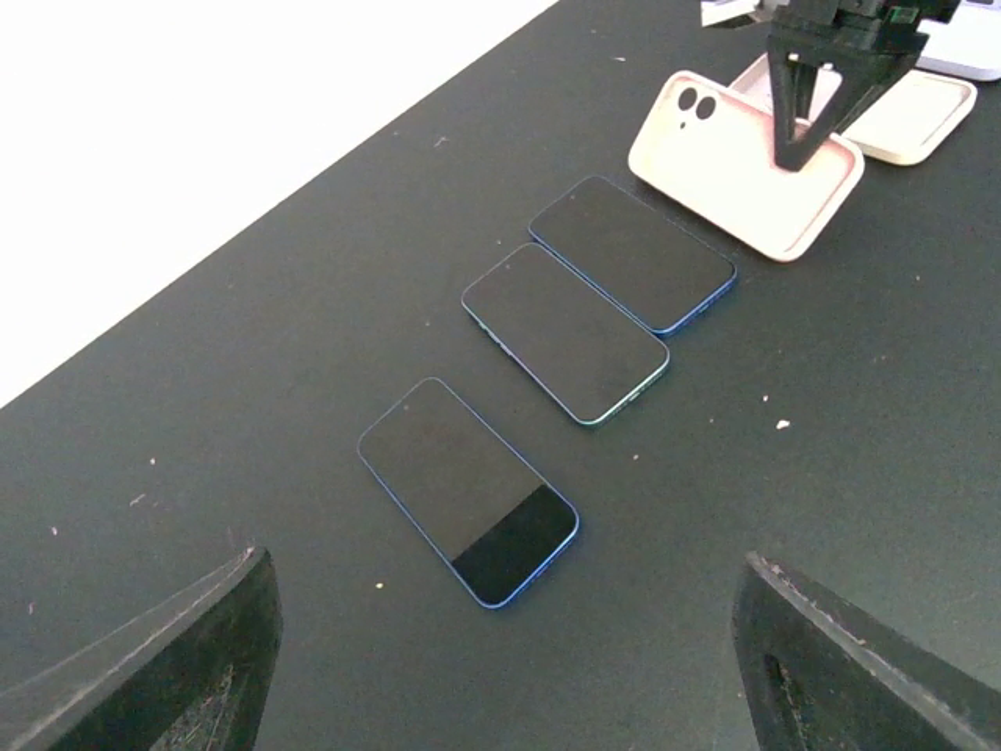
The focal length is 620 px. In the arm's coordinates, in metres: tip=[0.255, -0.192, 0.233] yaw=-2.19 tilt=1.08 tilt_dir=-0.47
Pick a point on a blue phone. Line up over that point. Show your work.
Blue phone: pixel (477, 501)
Spot straight below the gripper: (645, 736)
Gap right in the image ~ -0.081 m
Gap up in the image ~ 0.121 m
Image right, in the arm's axes = (cos(yaw), sin(yaw)) = (cos(-2.19), sin(-2.19)) = (-0.580, -0.814)
Image up, in the arm's axes = (-sin(yaw), cos(yaw)) = (0.814, -0.580)
Move = gap right * image right + gap up * image up = -0.081 * (-0.580, -0.814) + 0.121 * (0.814, -0.580) = (0.145, -0.004) m
New position = tip + move = (0.255, -0.192) + (0.145, -0.004) = (0.400, -0.196) m
Distance to move = sqrt(0.145**2 + (-0.004)**2) = 0.145 m
Lined up before the move (within 0.02 m)? 0.145 >= 0.02, so no
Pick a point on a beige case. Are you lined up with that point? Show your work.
Beige case: pixel (713, 165)
Spot straight below the gripper: (645, 736)
Gap right in the image ~ 0.089 m
Gap up in the image ~ 0.331 m
Image right, in the arm's axes = (cos(yaw), sin(yaw)) = (cos(-2.19), sin(-2.19)) = (-0.580, -0.814)
Image up, in the arm's axes = (-sin(yaw), cos(yaw)) = (0.814, -0.580)
Move = gap right * image right + gap up * image up = 0.089 * (-0.580, -0.814) + 0.331 * (0.814, -0.580) = (0.218, -0.264) m
New position = tip + move = (0.255, -0.192) + (0.218, -0.264) = (0.473, -0.456) m
Distance to move = sqrt(0.218**2 + (-0.264)**2) = 0.342 m
Lined up (within 0.02 m)? 0.342 >= 0.02, so no
